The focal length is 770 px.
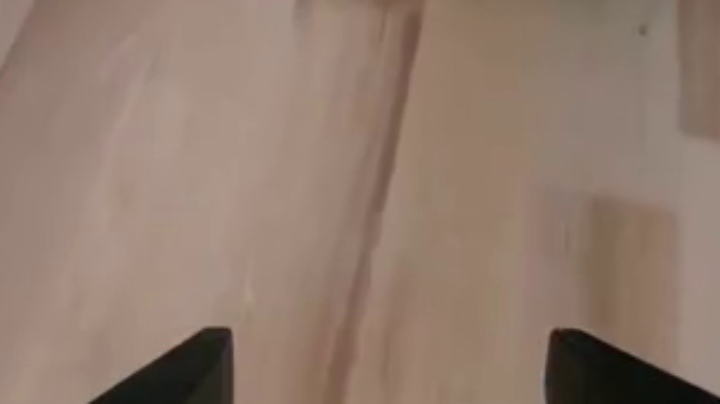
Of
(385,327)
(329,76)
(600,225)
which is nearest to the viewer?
(385,327)

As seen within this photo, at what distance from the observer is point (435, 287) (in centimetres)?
23.1

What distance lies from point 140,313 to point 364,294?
0.218 feet

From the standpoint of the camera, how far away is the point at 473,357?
22.1 centimetres

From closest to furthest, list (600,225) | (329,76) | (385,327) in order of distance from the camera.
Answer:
(385,327) → (600,225) → (329,76)

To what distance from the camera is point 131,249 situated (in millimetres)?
231

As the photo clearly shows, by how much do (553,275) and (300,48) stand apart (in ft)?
0.383

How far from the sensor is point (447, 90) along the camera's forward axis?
0.873 ft

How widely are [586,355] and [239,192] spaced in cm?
16.3

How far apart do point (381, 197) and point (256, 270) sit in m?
0.047

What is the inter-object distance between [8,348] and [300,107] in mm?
119

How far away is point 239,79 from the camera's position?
263 mm

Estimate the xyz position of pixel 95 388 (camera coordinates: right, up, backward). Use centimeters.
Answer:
(-7.4, -5.3, -21.0)

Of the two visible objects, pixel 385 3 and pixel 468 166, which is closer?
pixel 468 166

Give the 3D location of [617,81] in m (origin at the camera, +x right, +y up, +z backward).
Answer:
(0.090, 0.042, -0.272)

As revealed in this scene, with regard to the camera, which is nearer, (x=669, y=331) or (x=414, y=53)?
(x=669, y=331)

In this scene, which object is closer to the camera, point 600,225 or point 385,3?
point 600,225

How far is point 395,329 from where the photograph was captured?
224 mm

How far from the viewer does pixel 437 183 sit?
248 millimetres

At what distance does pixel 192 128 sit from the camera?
25.3 centimetres

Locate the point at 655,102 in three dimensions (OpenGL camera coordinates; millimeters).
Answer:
(102, 34, -268)

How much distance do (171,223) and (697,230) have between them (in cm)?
16.6

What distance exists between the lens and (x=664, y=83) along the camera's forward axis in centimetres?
27.3
